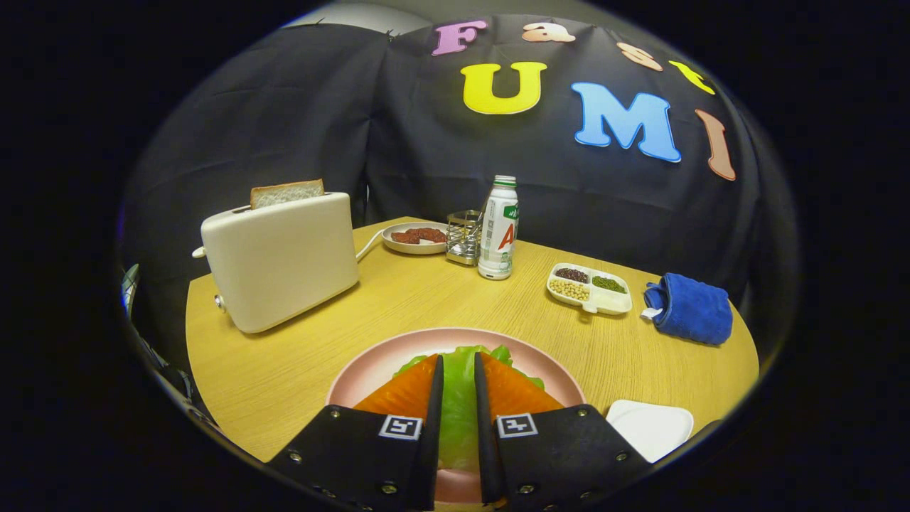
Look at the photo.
What gripper opening do I need for the bottle at pixel (500, 210)? (in cm) Round it. -> 6 centimetres.
At what distance from the camera does the bottle at pixel (500, 210) appear? (in cm) Round it. -> 37 centimetres.
Which is at a greater distance from the camera, the plate at pixel (367, 372) or the toaster at pixel (276, 249)? -> The toaster.
